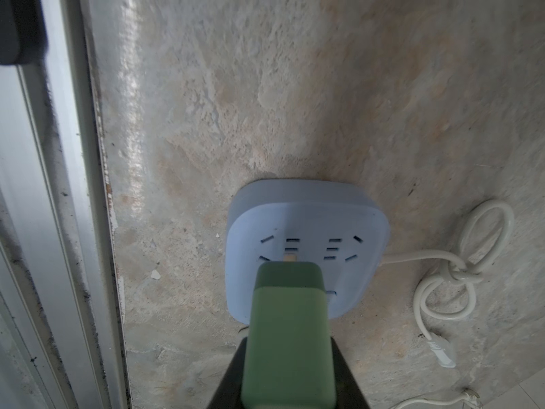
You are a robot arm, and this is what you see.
[request] What's farther from the viewpoint: point 228,118 or point 362,169?
1) point 228,118
2) point 362,169
[reply] 2) point 362,169
[request] Camera-to-point 213,364 range?
1) 0.13 metres
2) 0.07 metres
3) 0.23 metres
[reply] 3) 0.23 metres
[request] Along the viewing direction, how far away is point 302,48?
1) 0.17 metres
2) 0.11 metres
[reply] 2) 0.11 metres
[request] Give me the depth of point 169,233.
1) 0.04 metres
2) 0.08 metres
3) 0.15 metres
[reply] 3) 0.15 metres
[request] Point 508,89 closer than 0.073 metres to the lens?
1) No
2) Yes
[reply] 1) No
[request] Roughly how far is point 423,54 from point 169,233 in the actual scene?
1) 0.10 metres
2) 0.30 metres
3) 0.17 metres
4) 0.06 metres
[reply] 3) 0.17 metres
[request] How far does point 423,54 lie from the point of view of this shot?
1) 0.25 metres
2) 0.12 metres
[reply] 2) 0.12 metres
[request] Measure how far point 302,48 and point 213,364 are from each other.
1) 0.18 metres
2) 0.26 metres
3) 0.08 metres
4) 0.12 metres
[reply] 2) 0.26 metres
